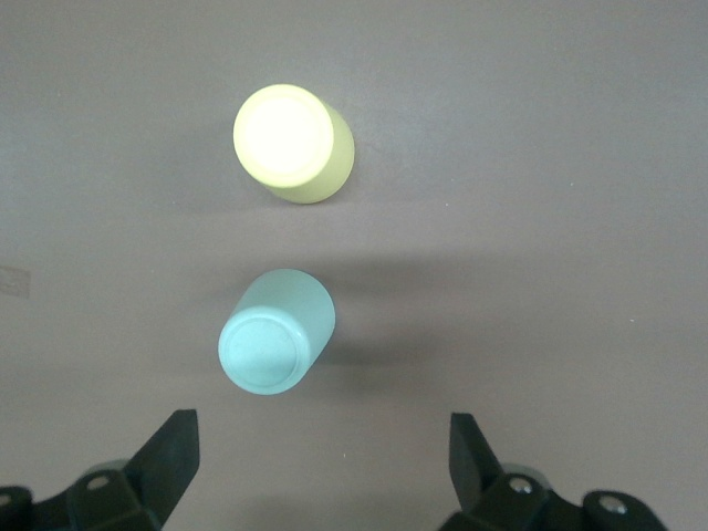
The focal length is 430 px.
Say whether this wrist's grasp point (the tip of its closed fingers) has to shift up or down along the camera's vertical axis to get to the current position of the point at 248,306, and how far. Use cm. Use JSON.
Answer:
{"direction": "up", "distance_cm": 3.5}

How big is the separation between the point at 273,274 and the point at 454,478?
0.707 ft

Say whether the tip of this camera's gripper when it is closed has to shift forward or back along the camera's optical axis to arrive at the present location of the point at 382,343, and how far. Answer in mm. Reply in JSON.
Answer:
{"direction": "forward", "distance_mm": 175}

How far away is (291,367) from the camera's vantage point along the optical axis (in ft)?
0.841

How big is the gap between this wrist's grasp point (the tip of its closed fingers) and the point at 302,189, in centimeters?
14.4

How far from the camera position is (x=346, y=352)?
0.341 m

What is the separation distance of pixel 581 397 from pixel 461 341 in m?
0.109

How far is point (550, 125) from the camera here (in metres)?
0.310

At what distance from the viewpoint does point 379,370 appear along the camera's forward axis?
1.123ft

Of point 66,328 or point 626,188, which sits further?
point 66,328

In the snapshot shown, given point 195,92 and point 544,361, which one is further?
point 544,361

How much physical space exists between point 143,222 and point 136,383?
13.2cm

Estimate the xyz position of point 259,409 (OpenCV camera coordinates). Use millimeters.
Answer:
(-80, 117, 350)

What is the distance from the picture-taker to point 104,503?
0.325 ft

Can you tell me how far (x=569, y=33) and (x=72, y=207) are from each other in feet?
1.275

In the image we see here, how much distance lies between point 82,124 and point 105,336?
0.541 feet

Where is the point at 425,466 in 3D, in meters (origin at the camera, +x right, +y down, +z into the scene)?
(0.057, 0.166, 0.355)

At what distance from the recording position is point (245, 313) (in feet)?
0.835

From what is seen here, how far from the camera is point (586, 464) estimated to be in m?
0.351

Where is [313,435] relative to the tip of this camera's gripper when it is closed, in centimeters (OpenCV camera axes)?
(-2.5, 7.9, 18.9)

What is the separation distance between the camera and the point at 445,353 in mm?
339

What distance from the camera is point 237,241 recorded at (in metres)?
0.329

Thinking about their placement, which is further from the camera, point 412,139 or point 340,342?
point 340,342

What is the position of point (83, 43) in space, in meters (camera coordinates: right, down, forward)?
(-0.198, -0.162, 0.308)

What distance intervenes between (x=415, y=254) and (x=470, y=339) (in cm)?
8.0
